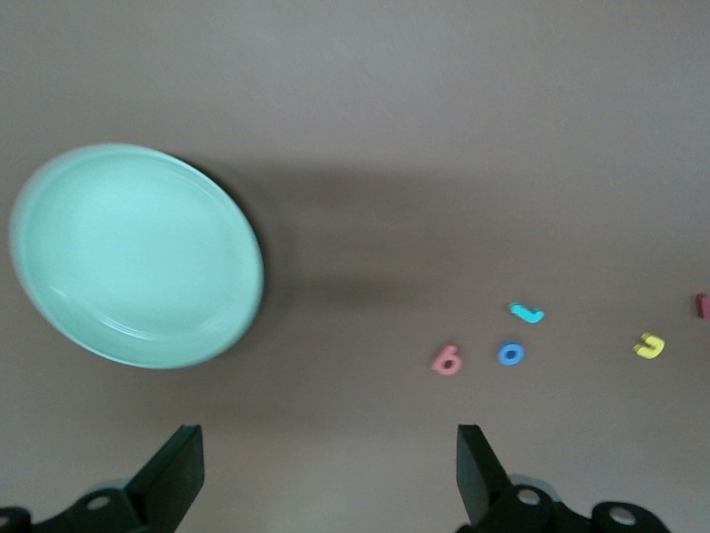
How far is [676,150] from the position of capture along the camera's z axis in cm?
37.8

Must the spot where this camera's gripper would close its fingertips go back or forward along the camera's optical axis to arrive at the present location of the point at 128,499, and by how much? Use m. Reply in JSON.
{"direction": "back", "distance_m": 0.059}

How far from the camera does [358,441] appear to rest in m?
0.475

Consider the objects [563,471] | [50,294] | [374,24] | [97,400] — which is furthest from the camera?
[563,471]

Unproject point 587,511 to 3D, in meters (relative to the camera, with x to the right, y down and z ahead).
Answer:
(0.285, 0.299, 0.531)

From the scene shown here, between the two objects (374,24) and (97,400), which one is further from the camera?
(97,400)

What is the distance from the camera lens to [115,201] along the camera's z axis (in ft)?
1.189

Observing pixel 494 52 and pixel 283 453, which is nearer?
pixel 494 52

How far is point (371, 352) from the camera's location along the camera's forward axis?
17.10 inches

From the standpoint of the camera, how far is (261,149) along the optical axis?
14.13 inches

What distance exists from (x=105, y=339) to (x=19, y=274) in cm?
9.5

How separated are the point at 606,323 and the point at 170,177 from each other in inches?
17.28

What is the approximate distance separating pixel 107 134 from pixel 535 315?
415mm

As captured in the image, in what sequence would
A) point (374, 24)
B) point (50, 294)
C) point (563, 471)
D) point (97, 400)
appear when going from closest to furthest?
point (374, 24)
point (50, 294)
point (97, 400)
point (563, 471)

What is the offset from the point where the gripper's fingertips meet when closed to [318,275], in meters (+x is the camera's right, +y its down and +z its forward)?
(-0.026, -0.058, 0.238)

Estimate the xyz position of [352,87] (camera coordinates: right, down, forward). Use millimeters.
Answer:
(-5, -148, 345)

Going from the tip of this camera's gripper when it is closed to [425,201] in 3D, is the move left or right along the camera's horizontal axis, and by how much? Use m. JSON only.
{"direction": "right", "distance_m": 0.070}

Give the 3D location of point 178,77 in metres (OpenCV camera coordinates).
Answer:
(-0.142, -0.153, 0.336)

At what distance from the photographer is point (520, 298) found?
42.2 centimetres

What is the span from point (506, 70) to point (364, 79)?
116 millimetres

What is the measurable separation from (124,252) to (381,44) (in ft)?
0.918

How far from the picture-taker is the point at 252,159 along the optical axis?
361mm

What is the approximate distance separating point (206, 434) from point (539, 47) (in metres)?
0.486

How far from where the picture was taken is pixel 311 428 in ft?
1.524

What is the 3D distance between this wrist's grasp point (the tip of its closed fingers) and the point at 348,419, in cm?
31.4

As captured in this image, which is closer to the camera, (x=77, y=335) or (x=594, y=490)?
(x=77, y=335)

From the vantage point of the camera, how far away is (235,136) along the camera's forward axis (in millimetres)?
354
